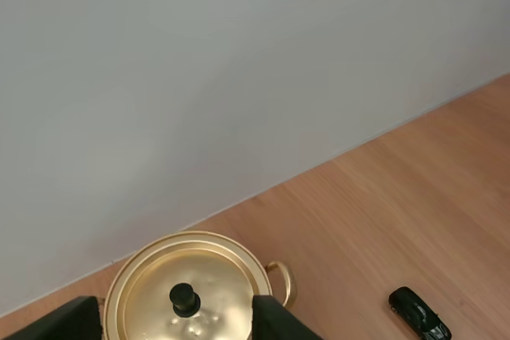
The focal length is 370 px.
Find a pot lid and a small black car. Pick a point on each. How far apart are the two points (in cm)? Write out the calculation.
Pot lid: pixel (212, 323), depth ≈ 34.7 cm
Small black car: pixel (420, 317), depth ≈ 37.5 cm
Gap across the image ≈ 21.4 cm
Depth gap = 37.5 - 34.7 = 2.8 cm
Total distance = sqrt(gap across the image^2 + depth gap^2) = sqrt(21.4^2 + 2.8^2) = 21.6 cm
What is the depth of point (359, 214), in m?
0.478
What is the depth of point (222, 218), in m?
0.504
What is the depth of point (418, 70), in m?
0.480
